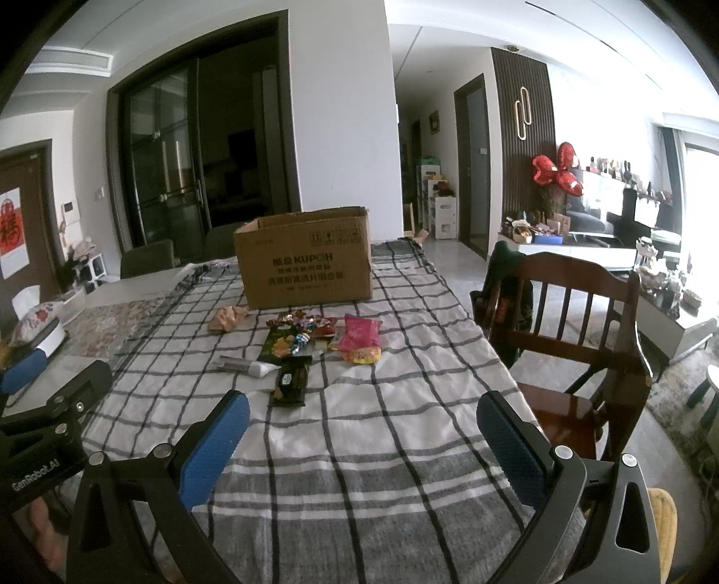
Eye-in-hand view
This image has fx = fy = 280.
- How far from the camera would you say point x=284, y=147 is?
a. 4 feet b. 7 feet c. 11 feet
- a. 4 feet
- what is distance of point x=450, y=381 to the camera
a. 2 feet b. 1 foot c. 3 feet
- b. 1 foot
